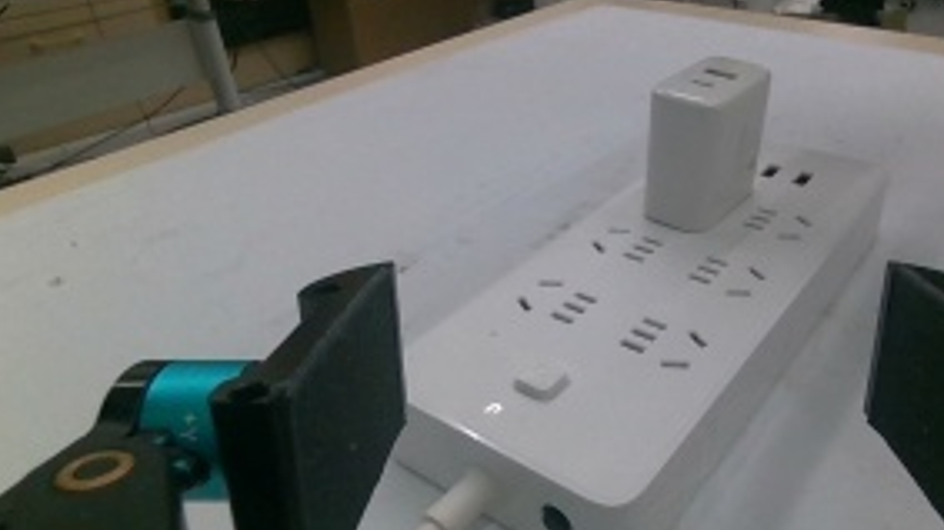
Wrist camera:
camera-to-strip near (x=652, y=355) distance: 0.21 metres
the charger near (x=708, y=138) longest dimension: 0.06 metres
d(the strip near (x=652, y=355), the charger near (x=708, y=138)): 0.08 metres
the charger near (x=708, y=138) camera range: 0.24 metres
